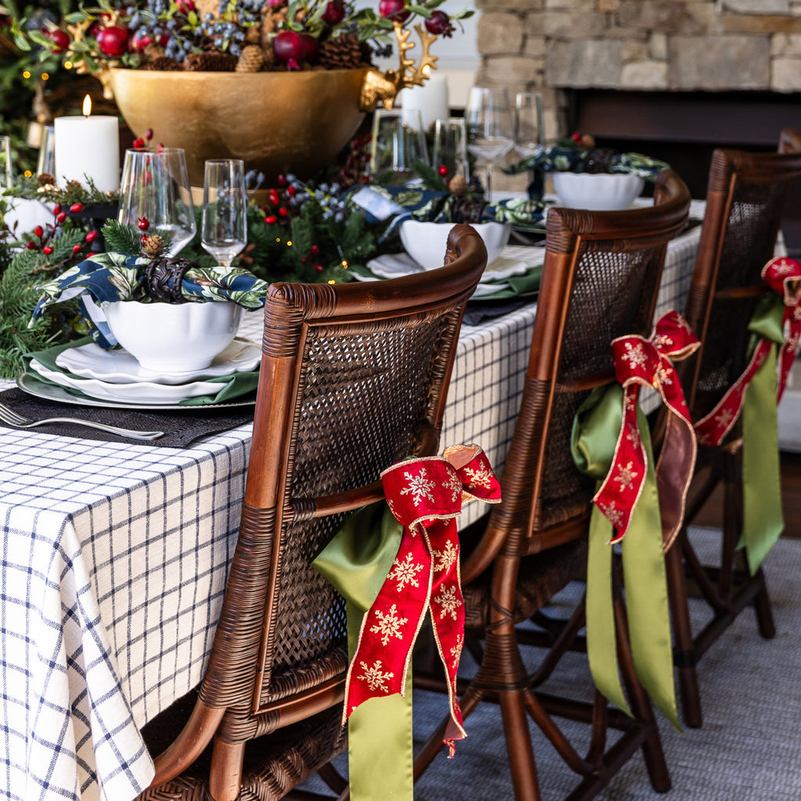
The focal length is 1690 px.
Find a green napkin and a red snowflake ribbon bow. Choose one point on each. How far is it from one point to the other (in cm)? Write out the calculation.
Green napkin: pixel (214, 385), depth ≈ 204.9 cm
Red snowflake ribbon bow: pixel (421, 575), depth ≈ 193.7 cm
Gap in the image plane ≈ 33.1 cm
Depth gap = 204.9 − 193.7 = 11.2 cm
Straight-line distance = √(gap in the image plane² + depth gap²) = √(33.1² + 11.2²) = 34.9 cm
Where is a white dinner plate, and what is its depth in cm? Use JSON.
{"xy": [74, 400], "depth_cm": 201.4}
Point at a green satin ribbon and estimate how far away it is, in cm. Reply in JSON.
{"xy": [633, 560], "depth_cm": 257.2}
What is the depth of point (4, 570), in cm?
175.1
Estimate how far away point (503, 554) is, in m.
2.437
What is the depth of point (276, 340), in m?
1.777
